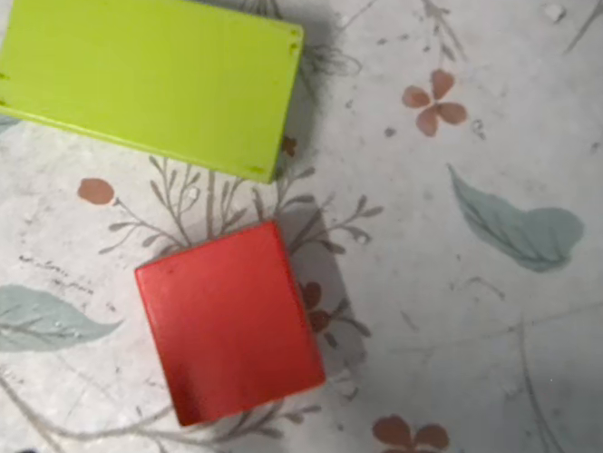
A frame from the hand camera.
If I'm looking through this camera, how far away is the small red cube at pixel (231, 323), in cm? 11.6 centimeters.
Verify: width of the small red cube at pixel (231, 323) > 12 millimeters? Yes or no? Yes.
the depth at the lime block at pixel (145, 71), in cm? 12.1 centimeters.
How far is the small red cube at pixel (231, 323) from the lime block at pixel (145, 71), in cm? 4.8 centimeters.
